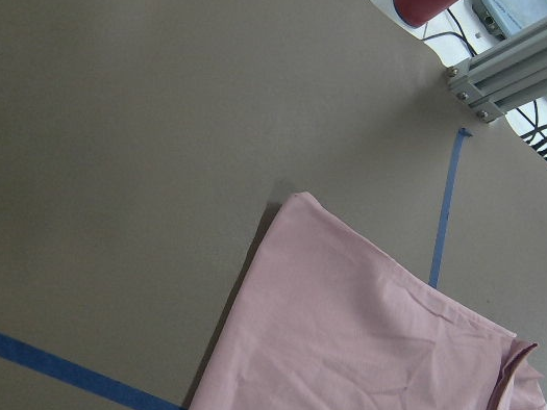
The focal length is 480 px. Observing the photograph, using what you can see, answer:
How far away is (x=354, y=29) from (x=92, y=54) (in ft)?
0.816

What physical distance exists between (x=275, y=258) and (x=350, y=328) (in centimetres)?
8.0

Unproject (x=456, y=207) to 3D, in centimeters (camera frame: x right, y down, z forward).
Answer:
(17.3, 0.3, 46.3)

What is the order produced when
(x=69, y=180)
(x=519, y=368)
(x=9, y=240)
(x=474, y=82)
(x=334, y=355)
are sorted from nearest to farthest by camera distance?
(x=9, y=240), (x=69, y=180), (x=334, y=355), (x=519, y=368), (x=474, y=82)

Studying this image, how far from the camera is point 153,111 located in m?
0.316

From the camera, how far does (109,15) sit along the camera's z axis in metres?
0.317

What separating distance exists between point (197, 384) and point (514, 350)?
0.316 metres

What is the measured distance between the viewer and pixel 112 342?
26.5 centimetres

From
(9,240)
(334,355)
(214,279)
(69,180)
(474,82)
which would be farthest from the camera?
(474,82)

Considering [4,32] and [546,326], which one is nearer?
[4,32]

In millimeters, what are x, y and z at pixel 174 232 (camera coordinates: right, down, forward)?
(-62, 17, 302)

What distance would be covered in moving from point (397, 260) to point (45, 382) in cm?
27.4

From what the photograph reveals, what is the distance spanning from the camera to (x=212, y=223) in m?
0.318

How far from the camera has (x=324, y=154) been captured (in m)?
0.389

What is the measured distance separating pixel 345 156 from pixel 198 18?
15.7cm

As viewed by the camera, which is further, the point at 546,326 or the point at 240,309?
the point at 546,326

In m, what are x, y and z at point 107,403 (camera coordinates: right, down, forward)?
(-0.088, 0.106, 0.256)

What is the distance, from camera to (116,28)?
1.039ft

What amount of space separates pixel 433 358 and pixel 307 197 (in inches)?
6.70

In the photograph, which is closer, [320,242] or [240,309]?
[240,309]

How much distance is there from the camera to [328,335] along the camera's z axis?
1.133ft

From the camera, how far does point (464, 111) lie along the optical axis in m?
0.510

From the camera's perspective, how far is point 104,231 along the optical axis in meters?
0.279
